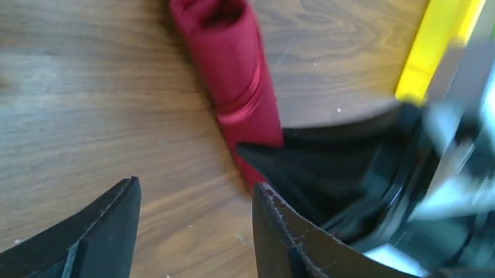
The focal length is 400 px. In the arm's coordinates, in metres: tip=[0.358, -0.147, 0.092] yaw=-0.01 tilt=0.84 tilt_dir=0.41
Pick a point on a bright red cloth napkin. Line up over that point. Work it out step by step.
Bright red cloth napkin: pixel (211, 10)
Going straight down, the gripper lands at: (82, 111)
Gap right in the picture ≈ 0.066 m
Gap up in the picture ≈ 0.043 m
Picture right, in the arm's axes = (cos(yaw), sin(yaw)) = (cos(-0.01), sin(-0.01)) = (1.000, -0.010)
Picture up, in the arm's axes = (-sin(yaw), cos(yaw)) = (0.010, 1.000)
Move = gap right × picture right + gap up × picture up = 0.066 × (1.000, -0.010) + 0.043 × (0.010, 1.000) = (0.066, 0.042) m
New position = tip + move = (0.358, -0.147) + (0.066, 0.042) = (0.424, -0.105) m
Distance to move = √(0.066² + 0.042²) = 0.078 m
Lined up before moving (within 0.02 m)? 0.078 ≥ 0.02, so no
